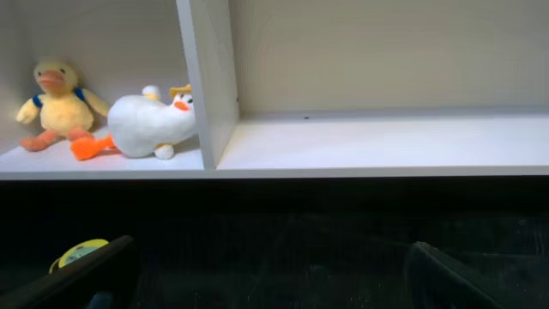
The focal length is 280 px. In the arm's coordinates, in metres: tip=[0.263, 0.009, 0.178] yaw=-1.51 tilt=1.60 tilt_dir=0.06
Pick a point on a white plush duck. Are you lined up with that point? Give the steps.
White plush duck: at (151, 125)
Spot straight below the gripper: below the image
Gap right in the image ≈ -0.145 m
Gap up in the image ≈ 0.224 m
Image right, in the arm's axes = (cos(yaw), sin(yaw)) = (cos(-1.51), sin(-1.51)) = (0.061, -0.998)
Image up, in the arm's axes = (-sin(yaw), cos(yaw)) = (0.998, 0.061)
Move = gap right × image right + gap up × image up = -0.145 × (0.061, -0.998) + 0.224 × (0.998, 0.061) = (0.215, 0.158) m
Target = tip + move = (0.263, 0.009) + (0.215, 0.158) = (0.478, 0.167) m
Length of the move = √(0.215² + 0.158²) = 0.267 m
Lined up (within 0.02 m)? 0.267 ≥ 0.02, so no
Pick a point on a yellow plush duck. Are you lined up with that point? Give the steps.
Yellow plush duck: at (62, 106)
Spot straight below the gripper: below the image
Gap right in the image ≈ -0.308 m
Gap up in the image ≈ 0.307 m
Image right, in the arm's axes = (cos(yaw), sin(yaw)) = (cos(-1.51), sin(-1.51)) = (0.061, -0.998)
Image up, in the arm's axes = (-sin(yaw), cos(yaw)) = (0.998, 0.061)
Move = gap right × image right + gap up × image up = -0.308 × (0.061, -0.998) + 0.307 × (0.998, 0.061) = (0.288, 0.326) m
Target = tip + move = (0.263, 0.009) + (0.288, 0.326) = (0.551, 0.335) m
Length of the move = √(0.288² + 0.326²) = 0.435 m
Lined up (within 0.02 m)? 0.435 ≥ 0.02, so no
